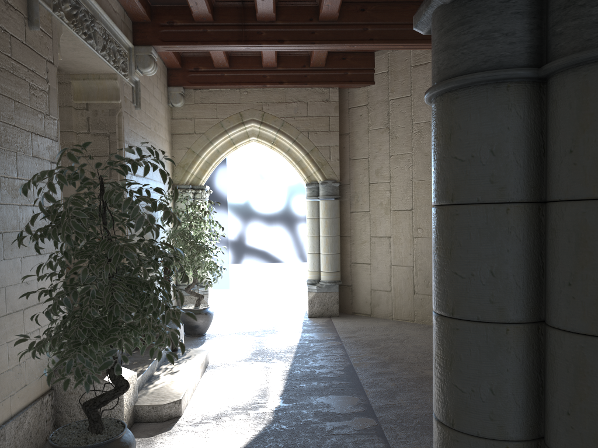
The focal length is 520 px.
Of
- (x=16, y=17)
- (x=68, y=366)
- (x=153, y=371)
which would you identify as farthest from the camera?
(x=153, y=371)

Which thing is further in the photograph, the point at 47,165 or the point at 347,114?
the point at 347,114

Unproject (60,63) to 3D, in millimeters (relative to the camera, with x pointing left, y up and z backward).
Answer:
(1883, 1460, -4083)

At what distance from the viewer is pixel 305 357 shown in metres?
4.77

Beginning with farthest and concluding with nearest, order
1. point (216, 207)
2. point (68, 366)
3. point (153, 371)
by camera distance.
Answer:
point (216, 207)
point (153, 371)
point (68, 366)

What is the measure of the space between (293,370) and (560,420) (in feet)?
11.6

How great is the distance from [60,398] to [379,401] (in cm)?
203

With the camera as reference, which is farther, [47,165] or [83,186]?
[47,165]

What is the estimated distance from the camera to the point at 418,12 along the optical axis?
1168mm

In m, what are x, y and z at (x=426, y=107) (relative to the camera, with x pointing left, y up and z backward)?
(-1.48, 1.63, -5.98)

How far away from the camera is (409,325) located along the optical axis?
20.0 ft

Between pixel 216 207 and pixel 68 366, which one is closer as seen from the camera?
pixel 68 366

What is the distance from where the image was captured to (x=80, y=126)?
4491 millimetres

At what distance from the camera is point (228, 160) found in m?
8.42

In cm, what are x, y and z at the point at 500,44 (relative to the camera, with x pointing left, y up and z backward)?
(-38, 38, -97)

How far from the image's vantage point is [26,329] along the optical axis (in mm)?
2757

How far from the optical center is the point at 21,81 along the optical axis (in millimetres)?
2754

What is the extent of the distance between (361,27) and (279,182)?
149 inches

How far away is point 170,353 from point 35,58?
73.9 inches

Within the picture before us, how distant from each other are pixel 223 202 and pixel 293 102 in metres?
2.47

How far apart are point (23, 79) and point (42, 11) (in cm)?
54

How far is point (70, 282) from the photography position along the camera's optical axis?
88.8 inches

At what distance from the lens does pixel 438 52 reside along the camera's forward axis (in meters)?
1.07
